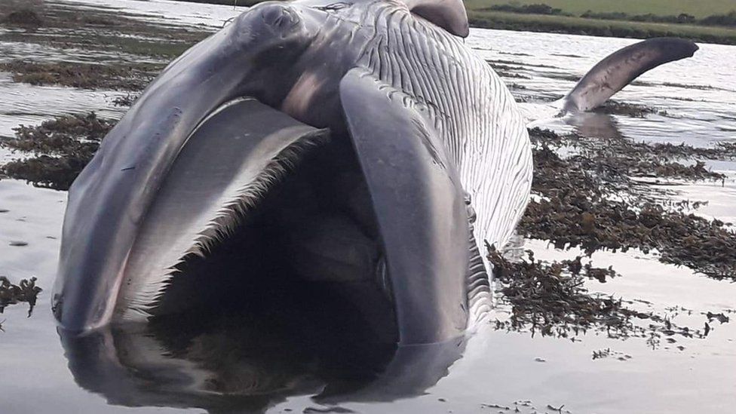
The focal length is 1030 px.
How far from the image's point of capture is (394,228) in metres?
4.14

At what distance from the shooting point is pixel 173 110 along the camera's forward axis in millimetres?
4402

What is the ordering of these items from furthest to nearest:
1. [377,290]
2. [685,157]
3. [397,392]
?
1. [685,157]
2. [377,290]
3. [397,392]

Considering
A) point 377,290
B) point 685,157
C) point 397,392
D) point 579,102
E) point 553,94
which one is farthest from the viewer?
point 553,94

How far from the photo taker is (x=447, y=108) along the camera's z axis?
18.6 feet

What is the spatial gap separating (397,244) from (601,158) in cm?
790

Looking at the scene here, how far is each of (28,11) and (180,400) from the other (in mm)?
28476

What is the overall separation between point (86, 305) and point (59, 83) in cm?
1158

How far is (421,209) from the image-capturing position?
4188 millimetres

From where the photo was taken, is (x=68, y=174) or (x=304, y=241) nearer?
(x=304, y=241)

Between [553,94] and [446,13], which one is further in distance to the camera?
[553,94]

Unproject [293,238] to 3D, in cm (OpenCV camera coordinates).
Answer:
(-38, 16, 528)

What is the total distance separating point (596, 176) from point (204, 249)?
6.63 metres

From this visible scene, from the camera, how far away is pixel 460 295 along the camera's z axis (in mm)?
4172

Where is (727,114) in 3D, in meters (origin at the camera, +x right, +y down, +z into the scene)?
(6.75, -1.74, 19.41)

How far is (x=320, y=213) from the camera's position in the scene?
206 inches

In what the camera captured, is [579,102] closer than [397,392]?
No

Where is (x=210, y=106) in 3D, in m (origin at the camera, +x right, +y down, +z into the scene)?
(-0.70, -0.44, 4.57)

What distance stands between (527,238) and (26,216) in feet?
11.0

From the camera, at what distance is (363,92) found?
4695mm

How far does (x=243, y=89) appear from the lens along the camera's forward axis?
483 centimetres

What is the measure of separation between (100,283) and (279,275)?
1.48 metres

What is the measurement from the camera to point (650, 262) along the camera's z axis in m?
6.79
